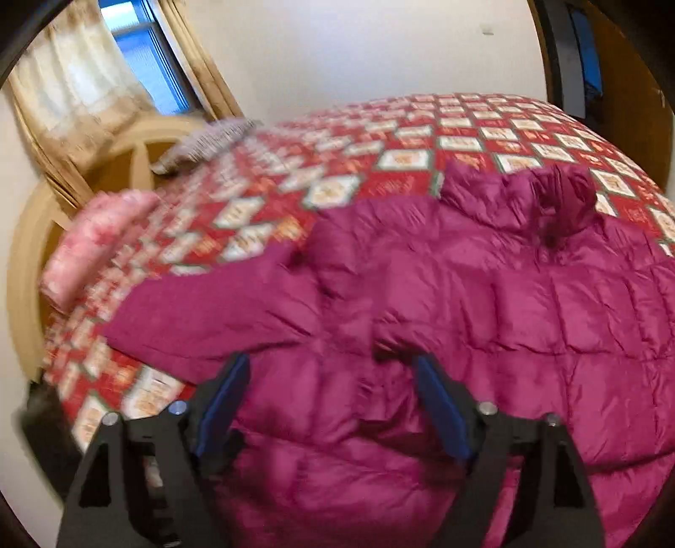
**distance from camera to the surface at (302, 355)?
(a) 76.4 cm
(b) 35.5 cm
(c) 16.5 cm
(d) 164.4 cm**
c

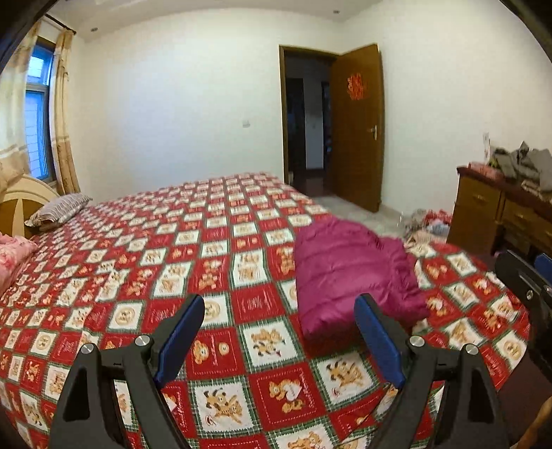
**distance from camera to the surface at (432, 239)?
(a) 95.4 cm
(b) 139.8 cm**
b

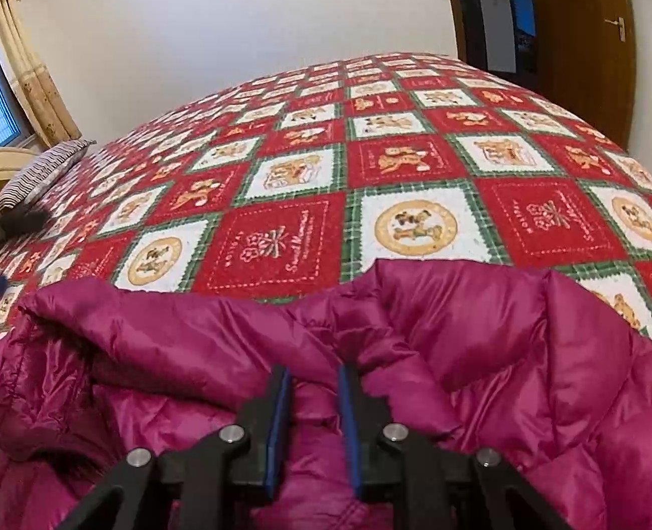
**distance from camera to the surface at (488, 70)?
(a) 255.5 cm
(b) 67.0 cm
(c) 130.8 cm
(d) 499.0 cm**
a

